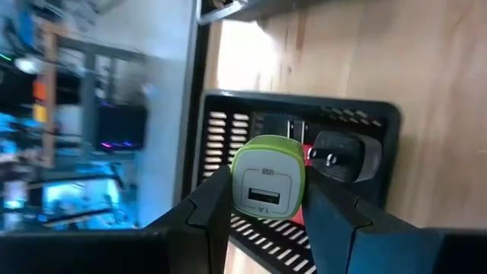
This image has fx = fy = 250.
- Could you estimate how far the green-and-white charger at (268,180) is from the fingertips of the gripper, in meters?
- 0.017 meters
